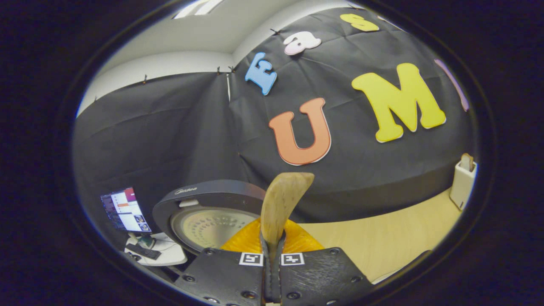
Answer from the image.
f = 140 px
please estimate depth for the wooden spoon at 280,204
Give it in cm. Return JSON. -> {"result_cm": 9.4}
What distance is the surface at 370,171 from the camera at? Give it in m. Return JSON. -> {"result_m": 0.458}
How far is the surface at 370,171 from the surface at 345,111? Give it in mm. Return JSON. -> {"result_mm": 296}
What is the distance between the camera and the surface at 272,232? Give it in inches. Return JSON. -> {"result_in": 3.7}
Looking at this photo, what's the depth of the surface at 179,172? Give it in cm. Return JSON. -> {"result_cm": 72.1}
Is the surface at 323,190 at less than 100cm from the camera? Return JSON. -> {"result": true}
